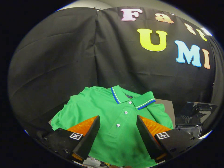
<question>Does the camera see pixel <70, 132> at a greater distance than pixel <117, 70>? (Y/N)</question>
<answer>N</answer>
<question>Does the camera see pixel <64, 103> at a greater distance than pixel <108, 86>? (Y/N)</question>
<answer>N</answer>
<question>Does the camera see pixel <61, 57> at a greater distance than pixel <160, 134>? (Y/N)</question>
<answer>Y</answer>
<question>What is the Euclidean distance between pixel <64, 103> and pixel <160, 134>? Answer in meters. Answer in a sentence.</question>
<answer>The distance is about 0.789m.</answer>
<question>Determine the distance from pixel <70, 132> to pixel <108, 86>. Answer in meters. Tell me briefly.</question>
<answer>Close to 0.842m.</answer>
